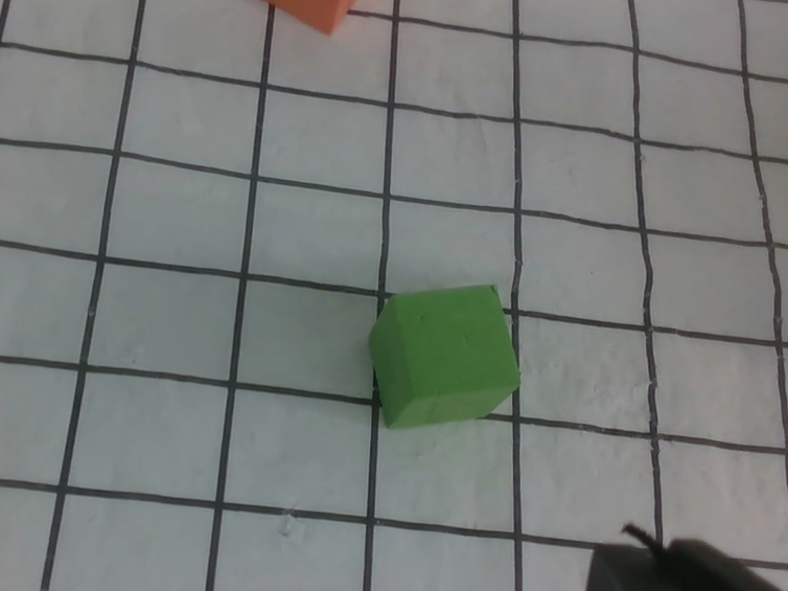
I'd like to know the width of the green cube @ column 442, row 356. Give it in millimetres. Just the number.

45

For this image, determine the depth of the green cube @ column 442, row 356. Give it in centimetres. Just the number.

28.1

